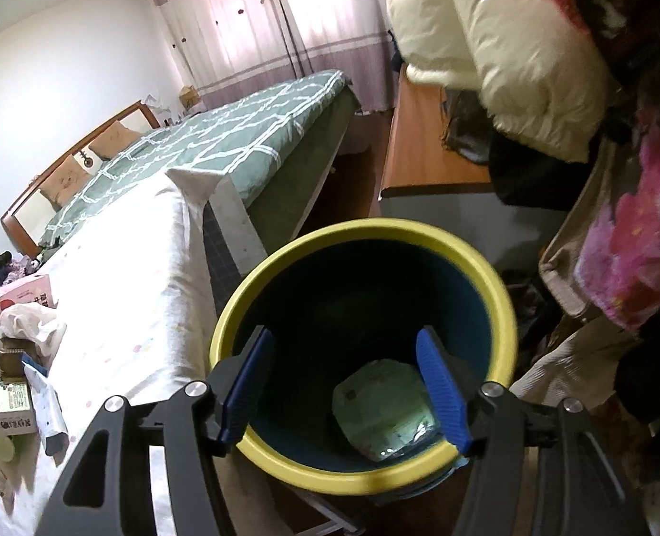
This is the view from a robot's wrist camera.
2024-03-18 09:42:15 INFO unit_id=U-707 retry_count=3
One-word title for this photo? Bedroom
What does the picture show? A gripper with blue-tipped fingers is over a dark round bin with a yellow rim, in a cluttered bedroom with a bed under a green patterned cover.
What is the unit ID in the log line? The unit ID is U-707.
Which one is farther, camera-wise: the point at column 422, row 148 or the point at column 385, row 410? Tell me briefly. The farther one is the point at column 422, row 148.
